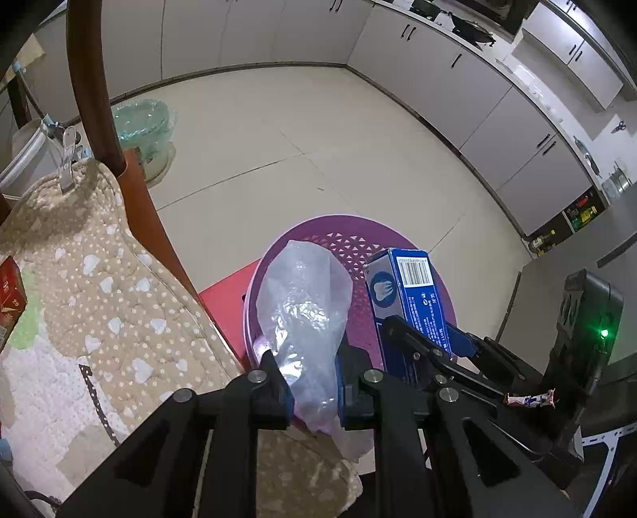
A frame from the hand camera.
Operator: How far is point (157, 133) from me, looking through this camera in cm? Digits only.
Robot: 52.6
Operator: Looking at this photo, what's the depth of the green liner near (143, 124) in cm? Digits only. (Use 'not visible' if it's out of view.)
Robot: 50.5
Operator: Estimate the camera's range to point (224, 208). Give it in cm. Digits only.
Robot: 69.2
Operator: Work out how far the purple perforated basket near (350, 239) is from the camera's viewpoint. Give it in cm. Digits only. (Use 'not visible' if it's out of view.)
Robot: 27.7
